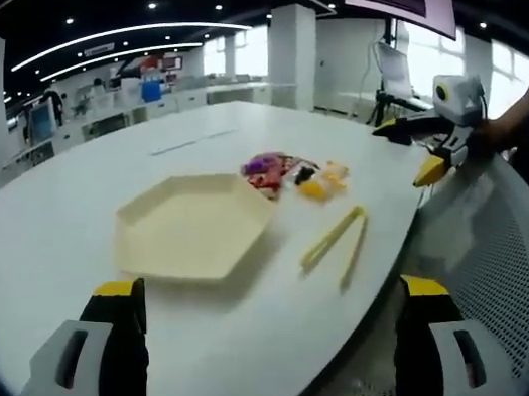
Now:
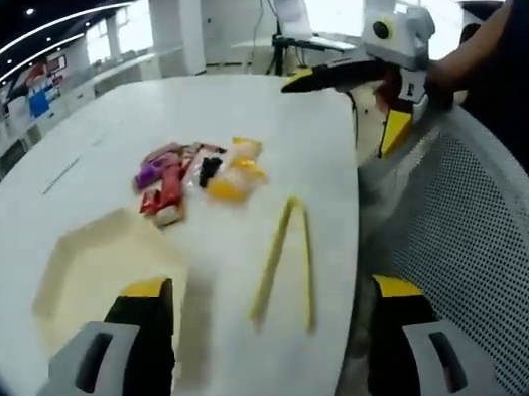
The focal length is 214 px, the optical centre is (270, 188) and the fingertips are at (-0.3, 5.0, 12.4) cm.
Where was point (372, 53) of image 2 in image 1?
[438, 111]
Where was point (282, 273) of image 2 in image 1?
[334, 250]
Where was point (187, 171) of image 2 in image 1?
[288, 172]
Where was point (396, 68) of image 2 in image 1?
[453, 124]
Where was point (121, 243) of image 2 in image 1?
[221, 198]
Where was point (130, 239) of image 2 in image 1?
[230, 197]
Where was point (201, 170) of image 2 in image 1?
[298, 173]
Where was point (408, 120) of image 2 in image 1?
[441, 163]
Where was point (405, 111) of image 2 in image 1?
[441, 157]
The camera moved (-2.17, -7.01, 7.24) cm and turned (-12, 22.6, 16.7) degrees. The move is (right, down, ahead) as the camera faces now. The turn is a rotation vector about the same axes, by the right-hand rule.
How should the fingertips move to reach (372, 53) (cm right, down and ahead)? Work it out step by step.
In image 1: (438, 111)
Lens distortion: too large to triangulate
Depth by eye ≈ 20.5 cm
Right of the camera ≈ 12.8 cm
Down from the camera ≈ -16.8 cm
From the fingertips = (right, down, depth) - fingertips = (12.8, -16.8, 20.5) - (-0.3, 5.0, 12.4) = (13.1, -21.8, 8.1) cm
Would the fingertips close on that exact spot? no
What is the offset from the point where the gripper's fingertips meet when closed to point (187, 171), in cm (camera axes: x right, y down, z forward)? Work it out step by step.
In image 1: (288, 172)
Lens distortion: small
Without the rotation = (288, 172) rotated by (12, -22.6, -16.7) degrees = (188, 132)
Shift in y = 132 - 171 = -39 px
Pixels from centre = 132 - 188 = -56 px
Depth = (focal length · move down - pixels from centre · move ahead) / shift = (214 · (-7.01) - (-56) · 7.24) / (-39) = (-1500.14 - (-405.44)) / (-39) = -1094.7 / (-39) = 28.1 cm
Right of the camera ≈ -11.5 cm
Down from the camera ≈ -2.3 cm
From the fingertips = (right, down, depth) - fingertips = (-11.5, -2.3, 28.1) - (-0.3, 5.0, 12.4) = (-11.2, -7.3, 15.7) cm
Would the fingertips close on that exact spot? no
